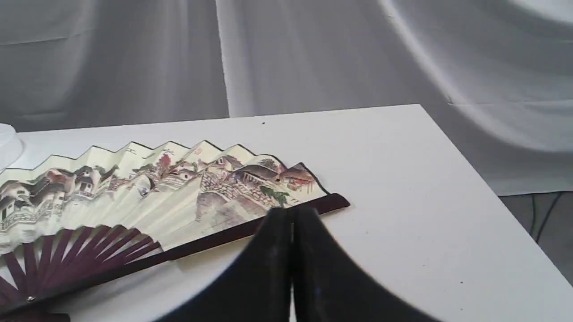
Prompt: Is pixel 221,67 more in the foreground than pixel 398,127?
Response: No.

Prompt: how far away is pixel 221,67 from pixel 117,264
Response: Around 1.11 meters.

Prompt: What's the depth to pixel 117,264?
Response: Around 0.38 meters.

